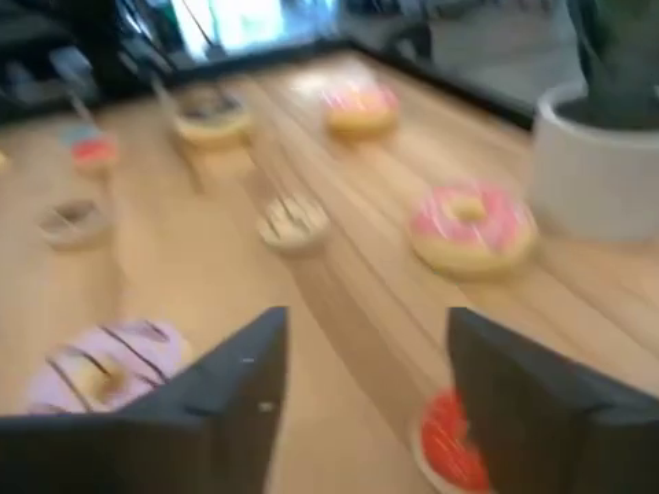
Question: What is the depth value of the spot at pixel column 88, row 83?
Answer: 0.628 meters.

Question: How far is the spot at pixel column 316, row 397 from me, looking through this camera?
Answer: 0.227 meters.

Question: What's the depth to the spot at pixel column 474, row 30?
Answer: 3.540 meters.

